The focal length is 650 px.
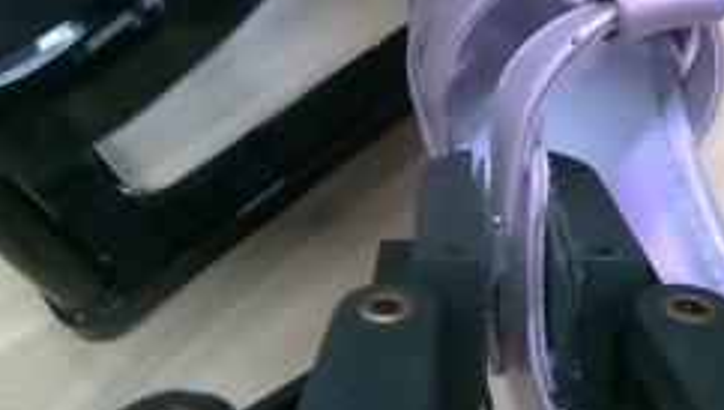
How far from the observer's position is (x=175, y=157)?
249 mm

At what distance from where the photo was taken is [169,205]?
0.224 m

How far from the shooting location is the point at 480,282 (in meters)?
0.077

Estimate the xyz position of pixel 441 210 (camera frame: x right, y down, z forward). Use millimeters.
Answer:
(11, 1, 89)

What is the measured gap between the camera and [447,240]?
0.081m

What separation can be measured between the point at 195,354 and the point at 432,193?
13.9 cm

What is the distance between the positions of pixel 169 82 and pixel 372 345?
0.309ft

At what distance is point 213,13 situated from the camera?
14.2 cm

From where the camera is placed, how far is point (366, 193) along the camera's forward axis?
0.762 feet

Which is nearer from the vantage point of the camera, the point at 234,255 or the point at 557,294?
the point at 557,294

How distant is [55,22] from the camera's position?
0.132 metres

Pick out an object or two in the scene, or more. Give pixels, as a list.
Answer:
- lilac sandal (644, 151)

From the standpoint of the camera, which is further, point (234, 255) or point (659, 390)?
point (234, 255)

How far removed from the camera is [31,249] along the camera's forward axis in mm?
177

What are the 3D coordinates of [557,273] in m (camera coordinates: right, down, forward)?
(0.026, 0.009, 0.084)

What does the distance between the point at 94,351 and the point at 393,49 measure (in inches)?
5.74

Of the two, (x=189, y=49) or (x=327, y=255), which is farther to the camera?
(x=327, y=255)

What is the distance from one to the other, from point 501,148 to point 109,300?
154 mm
